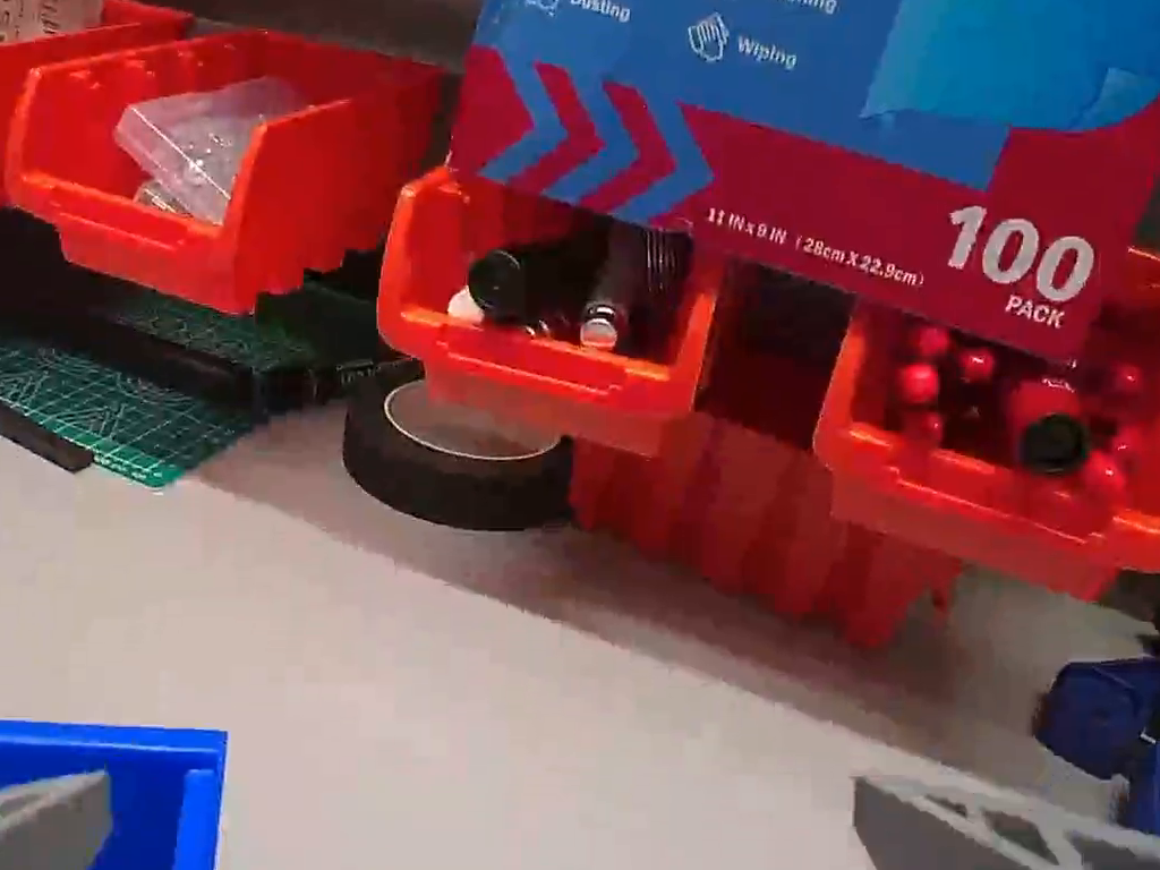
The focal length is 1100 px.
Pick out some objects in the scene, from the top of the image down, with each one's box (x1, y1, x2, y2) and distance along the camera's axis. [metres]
1. red plastic bin: [8, 32, 443, 313]; 0.403 m
2. red plastic bin: [377, 168, 730, 457]; 0.351 m

